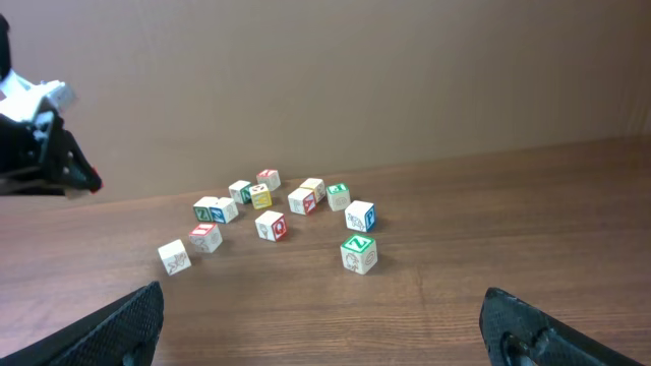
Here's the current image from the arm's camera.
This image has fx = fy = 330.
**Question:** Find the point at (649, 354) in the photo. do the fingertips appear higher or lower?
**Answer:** higher

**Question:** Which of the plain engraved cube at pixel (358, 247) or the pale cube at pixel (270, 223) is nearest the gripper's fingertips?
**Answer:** plain engraved cube

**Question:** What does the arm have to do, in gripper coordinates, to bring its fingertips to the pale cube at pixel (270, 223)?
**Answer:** 7.4 cm to the left, 16.9 cm down, 31.9 cm forward

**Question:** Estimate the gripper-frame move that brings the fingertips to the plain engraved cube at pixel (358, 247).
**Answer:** 3.9 cm to the right, 15.0 cm down, 23.6 cm forward

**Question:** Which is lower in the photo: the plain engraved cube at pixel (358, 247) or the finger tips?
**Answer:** the finger tips

